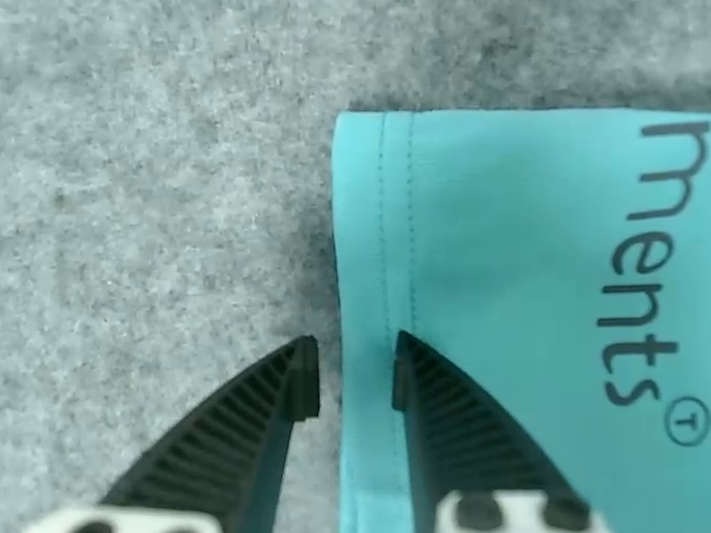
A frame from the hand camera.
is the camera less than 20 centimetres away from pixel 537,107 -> yes
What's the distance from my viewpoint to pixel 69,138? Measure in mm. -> 132 millimetres
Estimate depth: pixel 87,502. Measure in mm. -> 138 millimetres
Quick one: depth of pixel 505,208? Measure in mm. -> 122 millimetres
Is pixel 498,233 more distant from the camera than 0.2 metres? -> no
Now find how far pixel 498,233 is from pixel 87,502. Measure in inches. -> 5.0 inches
